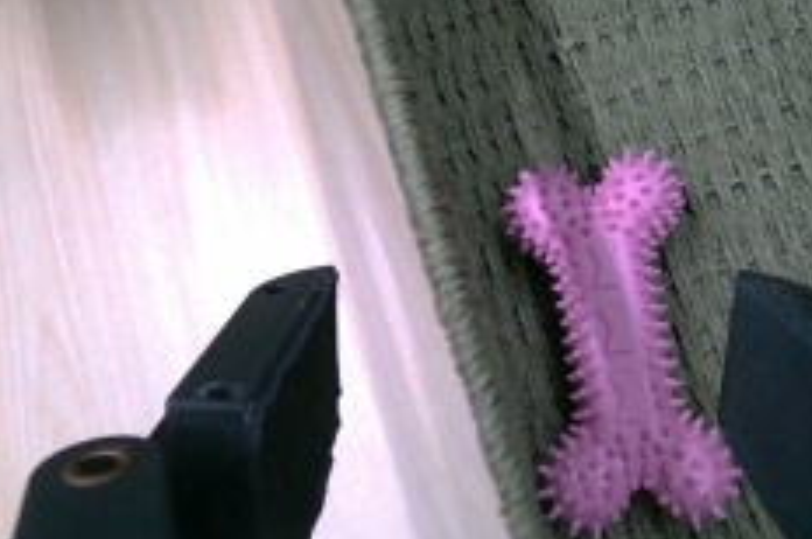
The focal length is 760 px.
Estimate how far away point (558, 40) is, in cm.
29.0
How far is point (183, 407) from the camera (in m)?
0.069
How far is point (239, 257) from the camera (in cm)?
29.6
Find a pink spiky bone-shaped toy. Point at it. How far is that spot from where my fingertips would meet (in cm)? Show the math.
Where the fingertips would meet: pixel (517, 310), depth ≈ 11.2 cm
Pink spiky bone-shaped toy: pixel (635, 446), depth ≈ 22.2 cm
Ahead = object depth - fingertip depth = 22.2 - 11.2 = 11.0 cm
Right of the fingertips ≈ 4.3 cm
Down from the fingertips ≈ 4.6 cm
Straight-line distance = √(ahead² + right² + down²) = √(11.0² + 4.3² + 4.6²) = 12.7 cm
